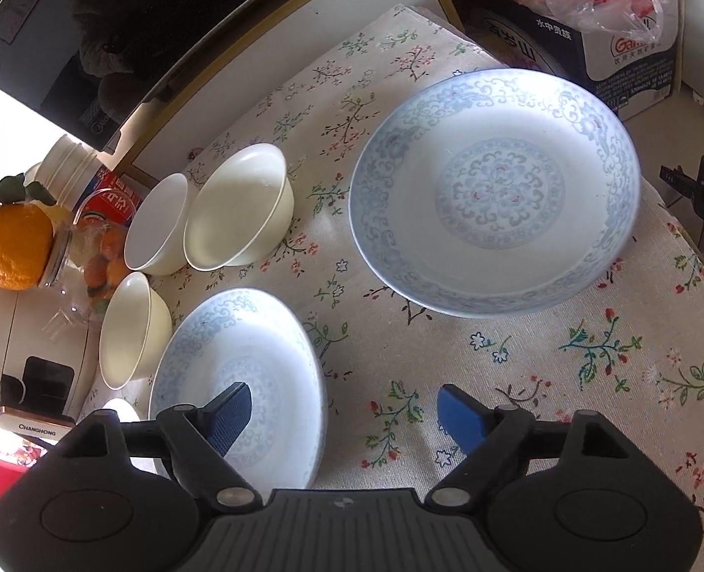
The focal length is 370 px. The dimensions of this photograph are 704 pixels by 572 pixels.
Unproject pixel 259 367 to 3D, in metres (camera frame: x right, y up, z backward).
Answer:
(-0.057, -0.051, -0.219)

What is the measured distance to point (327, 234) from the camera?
9.26 inches

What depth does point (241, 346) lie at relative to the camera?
0.231 meters

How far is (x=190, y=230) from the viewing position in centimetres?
26.7

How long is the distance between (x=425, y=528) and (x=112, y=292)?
36.7cm

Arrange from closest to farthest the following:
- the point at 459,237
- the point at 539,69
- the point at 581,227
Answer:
1. the point at 581,227
2. the point at 459,237
3. the point at 539,69

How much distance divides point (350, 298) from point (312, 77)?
253mm

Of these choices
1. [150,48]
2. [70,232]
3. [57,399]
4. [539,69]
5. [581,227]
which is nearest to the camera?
[581,227]

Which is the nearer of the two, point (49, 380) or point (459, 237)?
point (459, 237)

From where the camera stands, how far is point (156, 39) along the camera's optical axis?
251 millimetres

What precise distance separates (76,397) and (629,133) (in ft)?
2.780

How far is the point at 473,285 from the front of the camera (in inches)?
6.66

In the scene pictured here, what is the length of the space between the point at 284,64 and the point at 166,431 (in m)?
0.396

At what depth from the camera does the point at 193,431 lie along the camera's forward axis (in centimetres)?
7.8

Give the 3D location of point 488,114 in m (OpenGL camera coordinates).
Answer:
(0.085, 0.108, -0.200)

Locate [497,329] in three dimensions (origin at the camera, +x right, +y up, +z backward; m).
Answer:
(0.069, -0.020, -0.164)

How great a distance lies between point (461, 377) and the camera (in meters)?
0.163

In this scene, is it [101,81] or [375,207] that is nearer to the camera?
[375,207]

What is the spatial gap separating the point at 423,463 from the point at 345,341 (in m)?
0.079

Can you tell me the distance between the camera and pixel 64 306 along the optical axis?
297 mm

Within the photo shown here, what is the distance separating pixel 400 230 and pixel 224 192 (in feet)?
0.511

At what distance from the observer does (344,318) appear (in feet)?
0.677

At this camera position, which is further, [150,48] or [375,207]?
[150,48]
